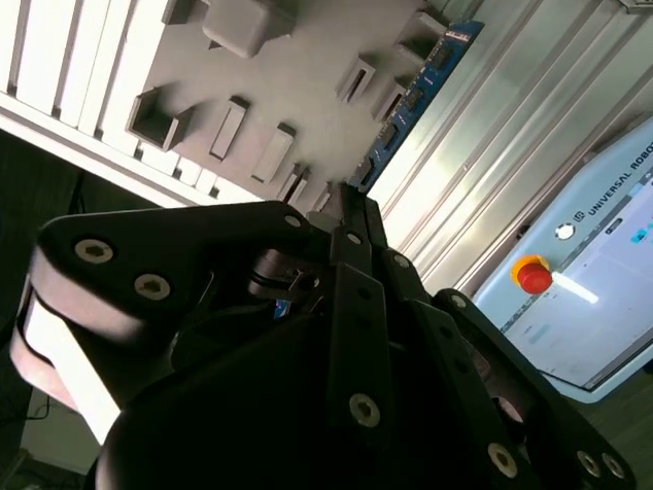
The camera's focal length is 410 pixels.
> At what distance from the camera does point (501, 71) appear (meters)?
I'd say 0.340 meters.
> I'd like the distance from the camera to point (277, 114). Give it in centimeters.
Close to 35.8 centimeters.
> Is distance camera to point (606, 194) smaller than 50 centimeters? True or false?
True.
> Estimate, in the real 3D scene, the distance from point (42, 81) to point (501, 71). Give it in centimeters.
The distance is about 40.0 centimeters.
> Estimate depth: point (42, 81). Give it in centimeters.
I'd say 35.7 centimeters.
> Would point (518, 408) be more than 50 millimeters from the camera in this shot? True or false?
True.
